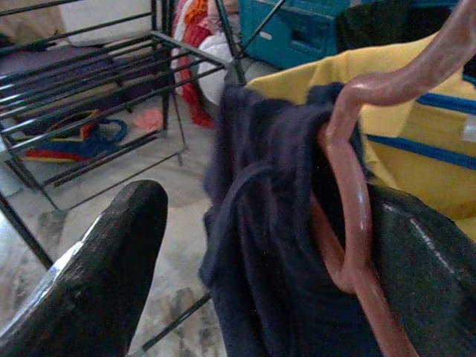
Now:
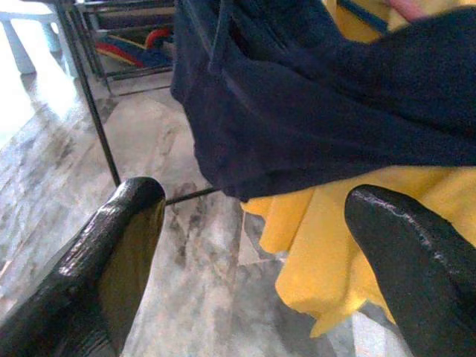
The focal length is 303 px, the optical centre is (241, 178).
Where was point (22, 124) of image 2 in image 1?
out of view
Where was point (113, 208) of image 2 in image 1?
on the gripper
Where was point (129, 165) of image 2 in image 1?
hidden
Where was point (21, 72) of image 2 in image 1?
out of view
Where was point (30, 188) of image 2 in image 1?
out of view
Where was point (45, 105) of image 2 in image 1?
out of view
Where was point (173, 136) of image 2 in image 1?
hidden
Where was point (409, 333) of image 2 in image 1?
on the gripper
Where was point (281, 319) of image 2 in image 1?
out of view
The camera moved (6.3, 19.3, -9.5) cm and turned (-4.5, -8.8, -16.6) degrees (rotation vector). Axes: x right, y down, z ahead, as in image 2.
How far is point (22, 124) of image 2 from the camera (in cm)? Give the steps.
Match in image 1: out of view, so can't triangulate
Depth ≈ 115.0 cm
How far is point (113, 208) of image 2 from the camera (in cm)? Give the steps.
Match in image 1: it moves with the camera, so can't triangulate
Depth ≈ 7.4 cm
